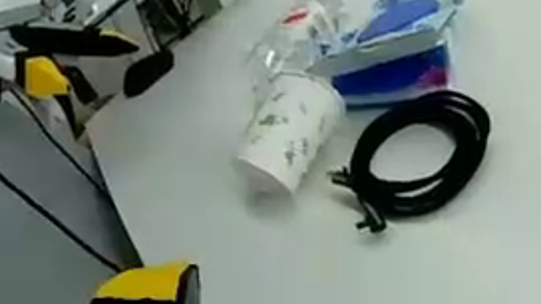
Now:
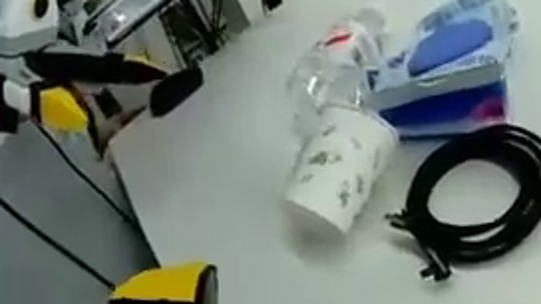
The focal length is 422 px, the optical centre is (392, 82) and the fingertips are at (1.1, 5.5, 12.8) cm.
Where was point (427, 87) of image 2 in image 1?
[368, 53]
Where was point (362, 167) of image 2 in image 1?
[308, 130]
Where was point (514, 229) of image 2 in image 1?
[447, 186]
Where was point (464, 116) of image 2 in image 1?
[409, 84]
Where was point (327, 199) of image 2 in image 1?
[274, 158]
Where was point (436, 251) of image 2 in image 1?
[373, 205]
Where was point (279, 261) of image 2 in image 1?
[233, 216]
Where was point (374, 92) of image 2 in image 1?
[322, 59]
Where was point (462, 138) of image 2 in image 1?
[405, 104]
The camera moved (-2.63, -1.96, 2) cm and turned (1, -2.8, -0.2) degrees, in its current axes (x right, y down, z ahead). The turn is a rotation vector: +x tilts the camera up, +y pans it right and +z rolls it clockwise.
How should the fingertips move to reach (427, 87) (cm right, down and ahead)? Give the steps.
In image 1: (368, 53)
Lens distortion: small
With the camera's turn undone = (368, 53) rotated by (-1, 2.8, 0.2) degrees = (389, 60)
Shift in x = 389 - 427 = -38 px
Pixels from centre = 389 - 392 = -3 px
Depth = (focal length · move right - pixels from centre · move ahead) / shift = (422 · (-2.63) - (-3) · 2) / (-38) = (-1109.86 - (-6)) / (-38) = -1103.86 / (-38) = 29.0 cm
Right of the camera = (x - centre x) · depth / focal length = (427 - 392) · 29.0 / 422 = 2.4 cm
Down from the camera = (y - centre y) · depth / focal length = (87 - 82) · 29.0 / 422 = 0.3 cm
From the fingertips = (right, down, depth) - fingertips = (2.4, 0.3, 29.0) - (1.1, 5.5, 12.8) = (1.3, -5.2, 16.2) cm
Would closing now pinch that exact spot? no
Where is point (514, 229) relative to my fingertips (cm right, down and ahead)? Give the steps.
In image 1: (447, 186)
Lens distortion: too large to triangulate
Estimated depth ≈ 23.3 cm
Right of the camera ≈ 7.3 cm
Down from the camera ≈ 8.7 cm
From the fingertips = (right, down, depth) - fingertips = (7.3, 8.7, 23.3) - (1.1, 5.5, 12.8) = (6.2, 3.2, 10.5) cm
Would closing now pinch that exact spot? no
